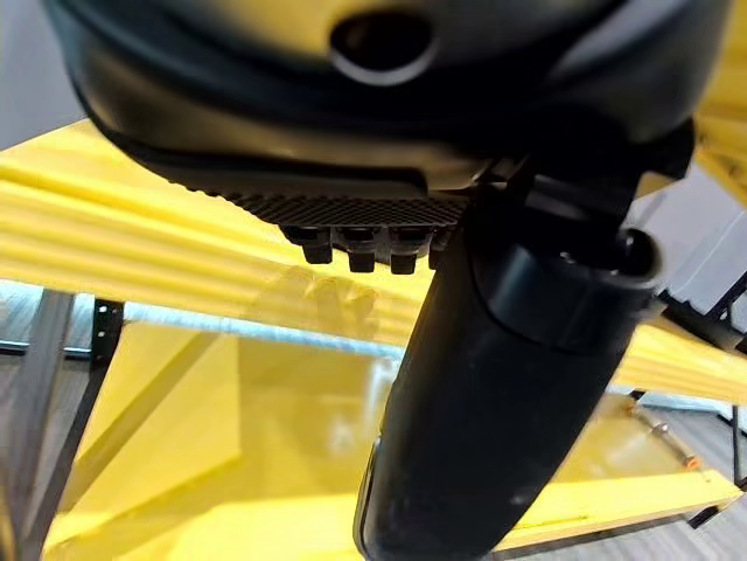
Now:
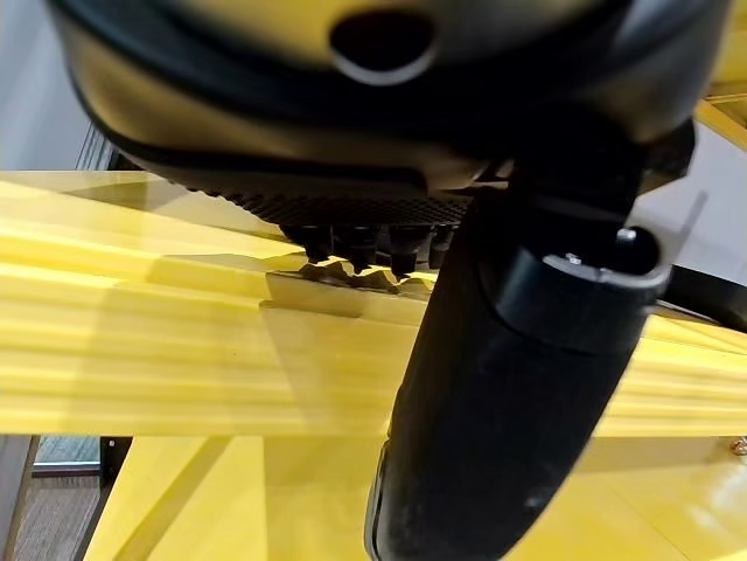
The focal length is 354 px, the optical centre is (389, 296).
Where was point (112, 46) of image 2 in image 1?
on the gripper
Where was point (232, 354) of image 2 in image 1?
[277, 280]
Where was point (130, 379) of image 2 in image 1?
[226, 284]
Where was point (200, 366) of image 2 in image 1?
[260, 283]
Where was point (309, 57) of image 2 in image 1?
on the gripper
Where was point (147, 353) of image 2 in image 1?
[236, 273]
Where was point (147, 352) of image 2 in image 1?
[236, 273]
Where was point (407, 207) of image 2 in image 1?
on the gripper
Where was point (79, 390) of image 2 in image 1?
[201, 287]
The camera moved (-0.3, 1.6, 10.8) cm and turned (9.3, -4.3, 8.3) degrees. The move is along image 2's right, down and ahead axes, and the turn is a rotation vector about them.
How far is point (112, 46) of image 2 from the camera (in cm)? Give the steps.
Same point in image 1: it moves with the camera, so can't triangulate
Depth by eye ≈ 4.4 cm
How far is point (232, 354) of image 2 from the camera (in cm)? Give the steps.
Same point in image 1: (277, 280)
Lens distortion: small
With the camera's turn undone = (277, 280) rotated by (-9.3, 4.3, -8.3) degrees = (308, 352)
Parallax in x = 308 - 232 = 76 px
Pixels from centre = 308 - 389 = -81 px
Depth = (focal length · move right - pixels from centre · move ahead) / parallax = (354 · (-0.3) - (-81) · 10.8) / 76 = (-106.2 - (-874.8)) / 76 = 768.6 / 76 = 10.1 cm
